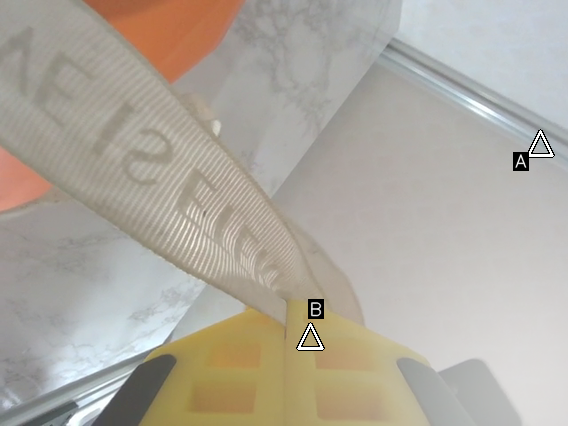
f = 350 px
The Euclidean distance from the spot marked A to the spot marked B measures 666 millimetres.
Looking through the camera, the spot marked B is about 72 millimetres away.
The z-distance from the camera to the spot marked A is 569 millimetres.
